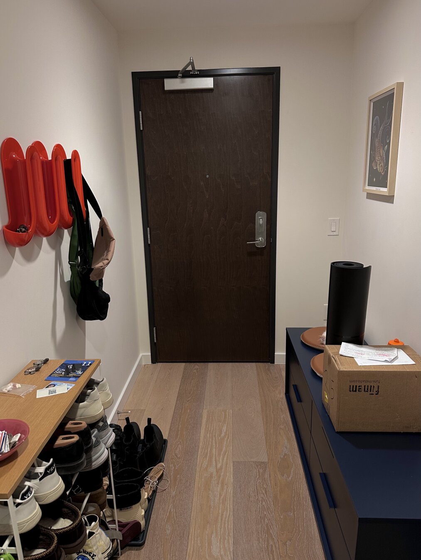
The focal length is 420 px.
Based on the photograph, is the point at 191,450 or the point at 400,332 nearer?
the point at 400,332

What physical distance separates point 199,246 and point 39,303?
1.65 metres

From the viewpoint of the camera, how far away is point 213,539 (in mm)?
1798

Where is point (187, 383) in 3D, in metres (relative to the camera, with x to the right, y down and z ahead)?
(-0.17, 0.77, 3.12)

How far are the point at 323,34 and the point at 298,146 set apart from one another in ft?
2.36

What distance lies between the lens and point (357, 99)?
108 inches

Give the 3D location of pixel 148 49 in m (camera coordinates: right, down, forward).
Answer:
(-0.42, -1.57, 2.86)

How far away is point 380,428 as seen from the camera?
5.26ft

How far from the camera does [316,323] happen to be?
130 inches

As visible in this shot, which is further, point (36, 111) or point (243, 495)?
point (243, 495)

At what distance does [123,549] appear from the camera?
176 centimetres

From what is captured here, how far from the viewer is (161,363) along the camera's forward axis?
3.44 meters

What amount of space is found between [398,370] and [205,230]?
6.18ft

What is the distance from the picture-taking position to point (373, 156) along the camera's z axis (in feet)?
7.76

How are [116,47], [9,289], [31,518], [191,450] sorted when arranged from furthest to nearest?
[116,47], [191,450], [9,289], [31,518]

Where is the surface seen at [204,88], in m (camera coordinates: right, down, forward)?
(-0.04, -1.32, 2.89)

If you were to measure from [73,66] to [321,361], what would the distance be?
193 centimetres

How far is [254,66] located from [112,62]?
0.95m

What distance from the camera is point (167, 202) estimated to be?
3.11 m

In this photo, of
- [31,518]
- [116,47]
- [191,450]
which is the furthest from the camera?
[116,47]

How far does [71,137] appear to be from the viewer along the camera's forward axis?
2.03 m

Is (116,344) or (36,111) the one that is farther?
(116,344)

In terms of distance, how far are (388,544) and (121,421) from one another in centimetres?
182
